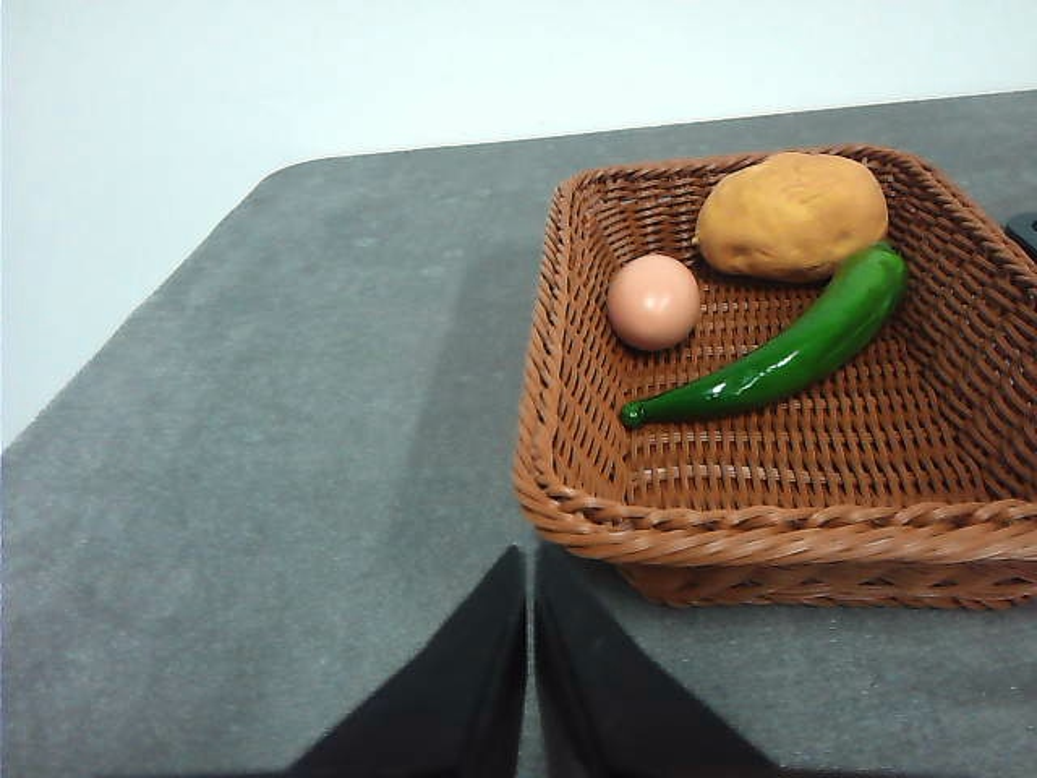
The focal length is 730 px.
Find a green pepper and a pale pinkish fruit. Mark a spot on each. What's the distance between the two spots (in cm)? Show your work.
Green pepper: pixel (776, 354), depth ≈ 30.4 cm
Pale pinkish fruit: pixel (652, 303), depth ≈ 33.0 cm
Difference across the image ≈ 5.3 cm
Depth difference = 33.0 − 30.4 = 2.6 cm
Distance = √(difference across the image² + depth difference²) = √(5.3² + 2.6²) = 5.9 cm
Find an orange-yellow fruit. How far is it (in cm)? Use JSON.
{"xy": [793, 216], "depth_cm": 35.6}
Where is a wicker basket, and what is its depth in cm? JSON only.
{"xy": [776, 527], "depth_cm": 19.7}
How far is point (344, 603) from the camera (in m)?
0.266
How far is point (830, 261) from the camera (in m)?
0.369
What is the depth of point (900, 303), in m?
0.354
